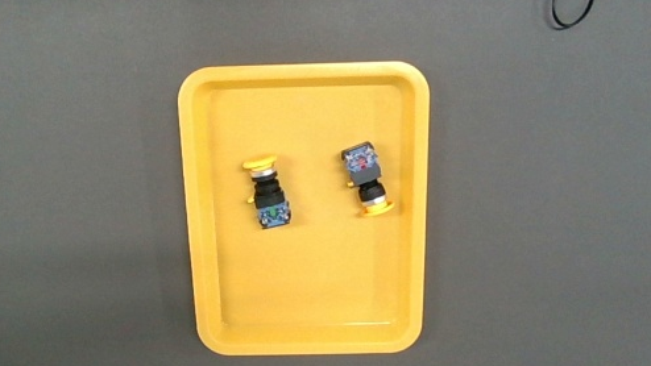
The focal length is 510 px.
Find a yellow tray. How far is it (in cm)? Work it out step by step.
Pixel: (328, 282)
Edges: (303, 65), (309, 353)
Size in the image = sqrt((309 - 303)^2 + (353 - 65)^2) = 288 px
Actual size: about 33.6 cm
Distance from the camera = focal length * actual size / size in the image = 510 * 33.6 / 288 = 59.5 cm
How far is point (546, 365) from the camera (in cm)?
63.4
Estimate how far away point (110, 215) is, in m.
0.607
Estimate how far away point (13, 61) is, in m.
0.568
